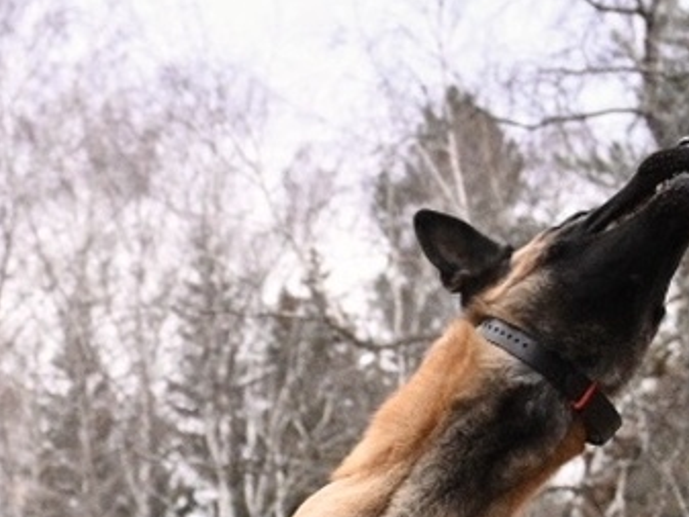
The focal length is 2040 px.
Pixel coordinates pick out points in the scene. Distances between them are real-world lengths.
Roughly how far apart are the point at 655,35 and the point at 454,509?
23.0 ft

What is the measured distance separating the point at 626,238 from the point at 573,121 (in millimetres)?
6972

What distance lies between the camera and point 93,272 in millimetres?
20128

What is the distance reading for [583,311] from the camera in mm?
3604

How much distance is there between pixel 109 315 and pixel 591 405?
1629cm

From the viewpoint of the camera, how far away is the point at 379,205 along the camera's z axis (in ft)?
62.0

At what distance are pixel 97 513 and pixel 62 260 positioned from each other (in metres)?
2.50

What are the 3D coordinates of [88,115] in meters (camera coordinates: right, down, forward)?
(-2.52, -1.43, 20.27)

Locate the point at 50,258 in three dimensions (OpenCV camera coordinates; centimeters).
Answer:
(-284, -1, 1972)

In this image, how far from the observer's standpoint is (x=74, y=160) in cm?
1999

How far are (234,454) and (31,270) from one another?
2.80 m

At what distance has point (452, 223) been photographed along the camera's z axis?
3.78m

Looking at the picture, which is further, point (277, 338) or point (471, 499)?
point (277, 338)

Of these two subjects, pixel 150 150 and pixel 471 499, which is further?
pixel 150 150

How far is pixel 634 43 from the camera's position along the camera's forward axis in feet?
38.3

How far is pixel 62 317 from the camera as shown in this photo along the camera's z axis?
763 inches

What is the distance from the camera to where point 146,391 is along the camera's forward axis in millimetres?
19560

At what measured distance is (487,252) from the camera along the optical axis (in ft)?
12.5

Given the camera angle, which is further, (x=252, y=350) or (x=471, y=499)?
(x=252, y=350)

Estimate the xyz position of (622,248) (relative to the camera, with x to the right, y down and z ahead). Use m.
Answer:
(0.46, -0.01, 3.57)

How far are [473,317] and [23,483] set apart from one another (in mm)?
15874
